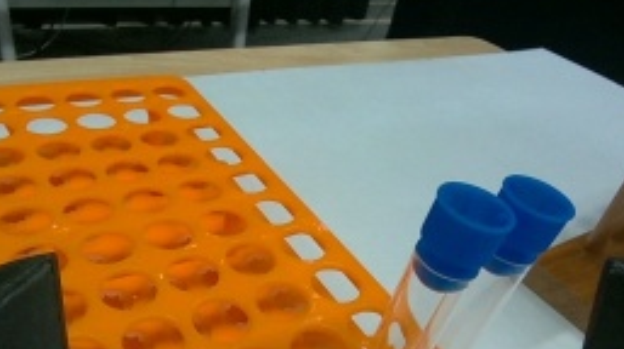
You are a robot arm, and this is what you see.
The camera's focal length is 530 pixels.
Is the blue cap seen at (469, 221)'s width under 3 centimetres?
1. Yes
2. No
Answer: 1. Yes
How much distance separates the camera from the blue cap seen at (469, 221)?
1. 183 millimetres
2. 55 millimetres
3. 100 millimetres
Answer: 3. 100 millimetres
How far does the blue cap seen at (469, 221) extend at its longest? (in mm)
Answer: 23 millimetres
